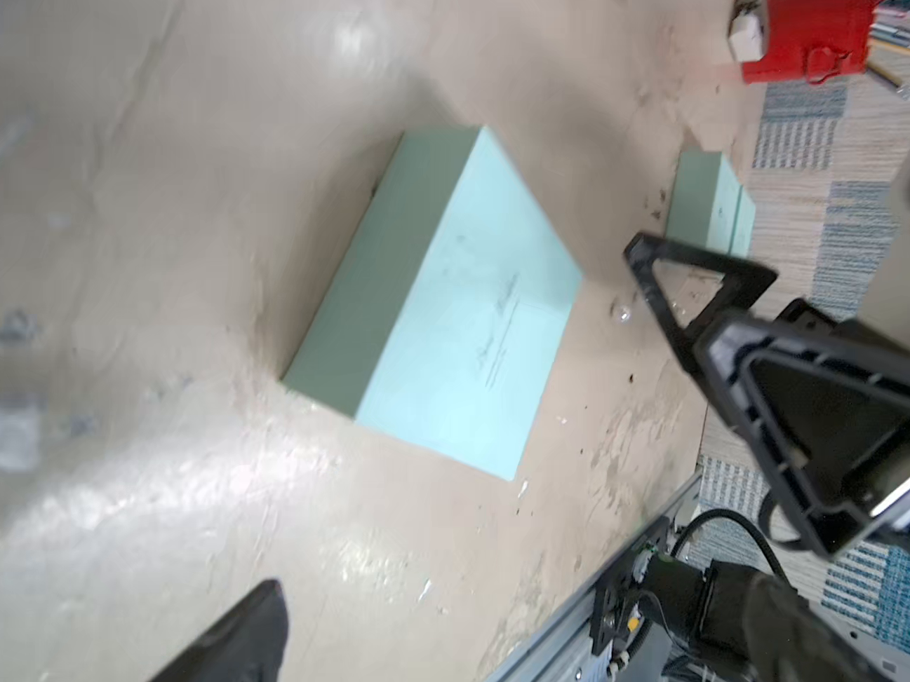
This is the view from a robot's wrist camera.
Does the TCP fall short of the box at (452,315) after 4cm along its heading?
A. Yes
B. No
A
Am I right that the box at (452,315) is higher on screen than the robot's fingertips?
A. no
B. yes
B
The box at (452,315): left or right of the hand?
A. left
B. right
A
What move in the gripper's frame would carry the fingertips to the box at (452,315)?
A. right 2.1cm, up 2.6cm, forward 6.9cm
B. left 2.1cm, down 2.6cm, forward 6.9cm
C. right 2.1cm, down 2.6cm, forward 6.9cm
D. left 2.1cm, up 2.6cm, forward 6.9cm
D
